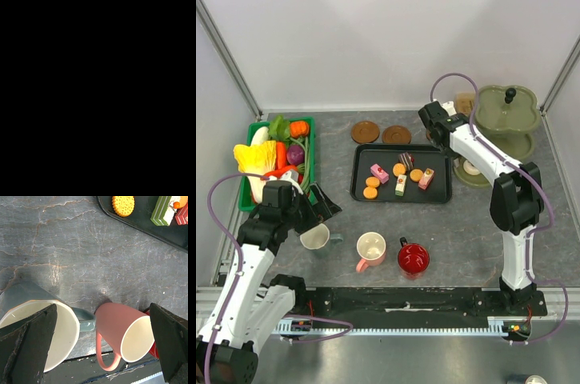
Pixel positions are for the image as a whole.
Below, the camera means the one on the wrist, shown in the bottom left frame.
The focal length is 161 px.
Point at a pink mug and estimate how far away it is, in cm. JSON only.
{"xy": [125, 328], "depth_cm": 24.2}
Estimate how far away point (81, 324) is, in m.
0.192
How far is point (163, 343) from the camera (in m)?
0.113
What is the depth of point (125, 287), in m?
0.357
